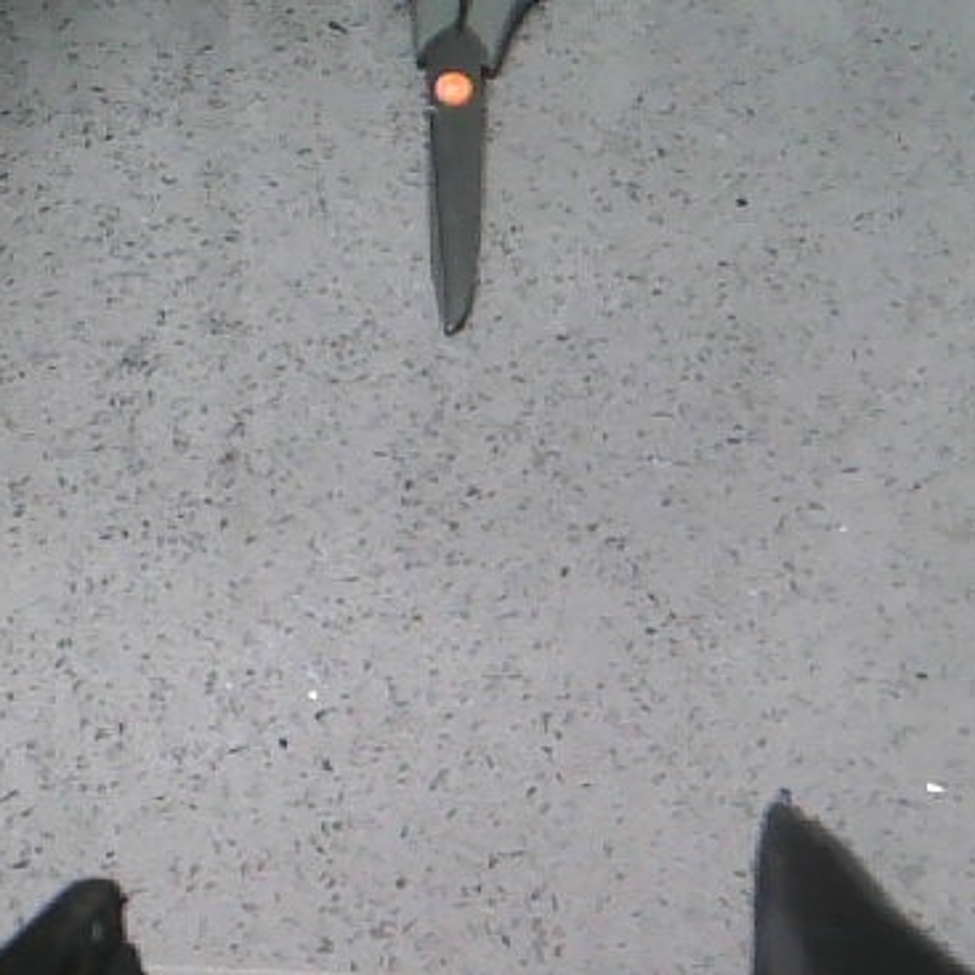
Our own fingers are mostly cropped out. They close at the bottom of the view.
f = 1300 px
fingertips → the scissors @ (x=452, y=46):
12.2 inches.
